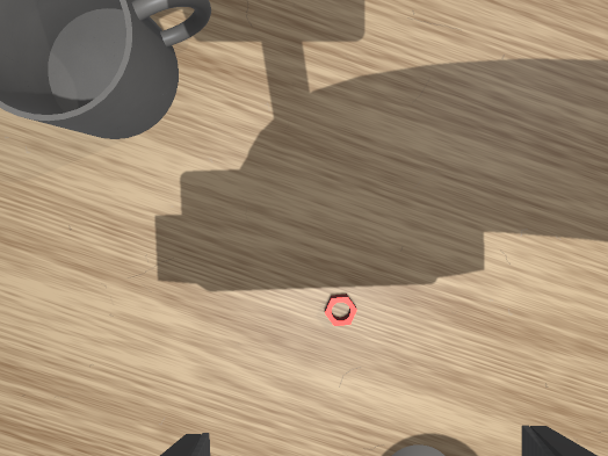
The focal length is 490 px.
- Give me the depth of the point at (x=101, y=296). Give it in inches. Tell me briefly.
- Somewhere near 13.6 inches.
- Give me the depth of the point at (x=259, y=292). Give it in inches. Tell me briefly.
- Somewhere near 13.5 inches.
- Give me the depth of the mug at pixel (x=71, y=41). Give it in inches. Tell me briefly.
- Somewhere near 12.9 inches.
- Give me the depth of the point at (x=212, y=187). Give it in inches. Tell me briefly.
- Somewhere near 13.3 inches.
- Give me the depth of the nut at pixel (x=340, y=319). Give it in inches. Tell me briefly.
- Somewhere near 13.2 inches.
